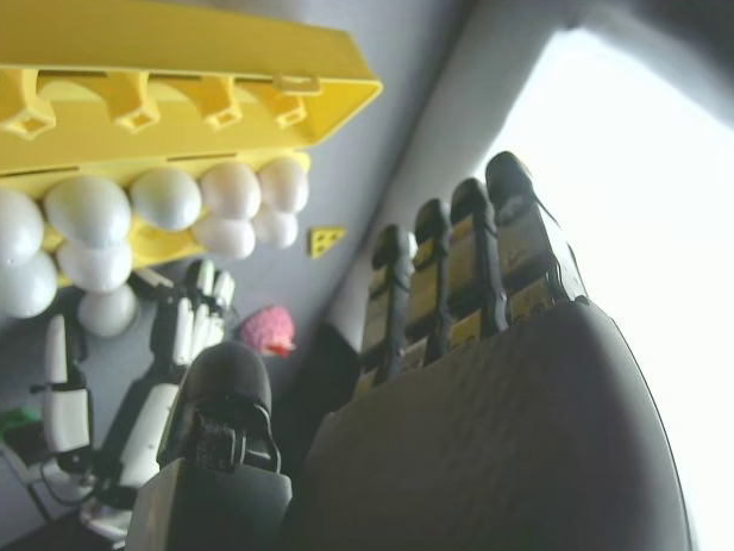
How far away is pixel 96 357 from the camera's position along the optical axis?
0.363 m

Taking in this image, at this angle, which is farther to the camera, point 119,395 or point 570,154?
point 119,395

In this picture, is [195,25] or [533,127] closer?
[195,25]

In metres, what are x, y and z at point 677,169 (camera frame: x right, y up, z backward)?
(0.202, 0.069, -0.240)

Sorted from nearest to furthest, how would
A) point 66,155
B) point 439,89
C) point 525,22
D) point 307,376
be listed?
point 66,155 < point 525,22 < point 439,89 < point 307,376

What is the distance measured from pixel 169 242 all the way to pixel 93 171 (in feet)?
0.268

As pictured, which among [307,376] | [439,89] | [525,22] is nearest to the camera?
[525,22]

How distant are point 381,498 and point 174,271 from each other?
0.320 metres

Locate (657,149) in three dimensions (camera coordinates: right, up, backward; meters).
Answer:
(0.190, 0.083, -0.243)

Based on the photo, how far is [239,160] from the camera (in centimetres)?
26.5

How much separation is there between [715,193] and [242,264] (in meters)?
0.386

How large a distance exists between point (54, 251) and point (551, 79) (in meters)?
0.342

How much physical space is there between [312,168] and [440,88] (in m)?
0.144

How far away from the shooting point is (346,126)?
1.121 ft

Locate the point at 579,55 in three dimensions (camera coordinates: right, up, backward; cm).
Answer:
(14.4, 14.9, -25.7)

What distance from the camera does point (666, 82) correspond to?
0.739 feet

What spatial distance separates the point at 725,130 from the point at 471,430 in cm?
26.8

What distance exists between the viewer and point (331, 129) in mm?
272

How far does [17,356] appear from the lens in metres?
0.302

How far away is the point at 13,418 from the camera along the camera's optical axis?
1.144ft

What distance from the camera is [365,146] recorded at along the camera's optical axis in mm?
378

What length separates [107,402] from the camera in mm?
428
